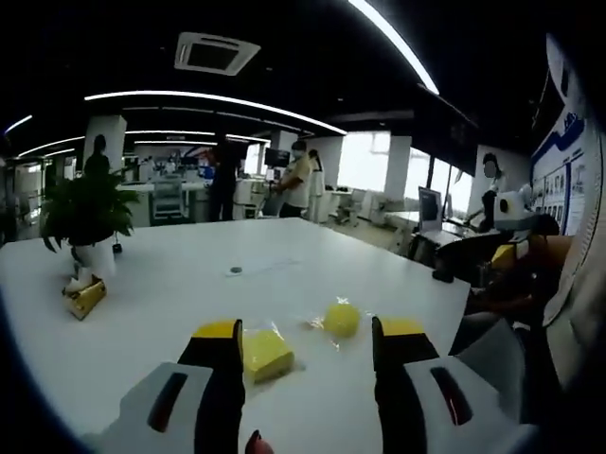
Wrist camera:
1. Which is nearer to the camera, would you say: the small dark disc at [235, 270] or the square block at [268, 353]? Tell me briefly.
The square block, I think.
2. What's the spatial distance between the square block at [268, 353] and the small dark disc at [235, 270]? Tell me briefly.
Roughly 37.4 cm in a straight line.
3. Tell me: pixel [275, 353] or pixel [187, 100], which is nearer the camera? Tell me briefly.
Pixel [275, 353] is closest.
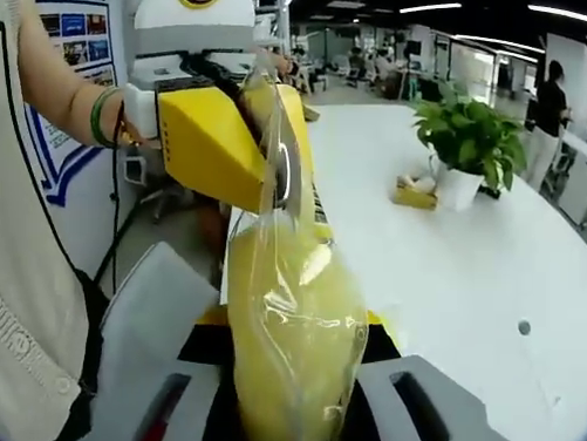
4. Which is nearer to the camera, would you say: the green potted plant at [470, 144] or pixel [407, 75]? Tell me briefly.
The green potted plant at [470, 144], I think.
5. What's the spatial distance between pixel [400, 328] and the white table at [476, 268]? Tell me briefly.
Roughly 26.3 cm in a straight line.
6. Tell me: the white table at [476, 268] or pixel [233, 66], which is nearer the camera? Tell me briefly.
Pixel [233, 66] is closest.
